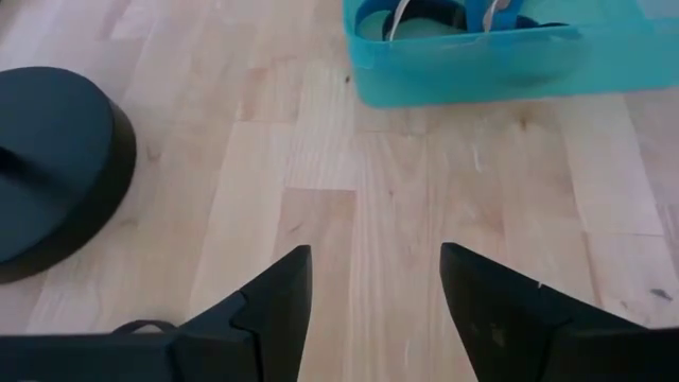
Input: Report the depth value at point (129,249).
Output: 21.7 centimetres
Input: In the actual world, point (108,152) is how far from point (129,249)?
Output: 6.3 centimetres
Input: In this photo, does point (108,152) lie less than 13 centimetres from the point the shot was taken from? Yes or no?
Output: no
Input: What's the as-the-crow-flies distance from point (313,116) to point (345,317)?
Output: 14.1 centimetres
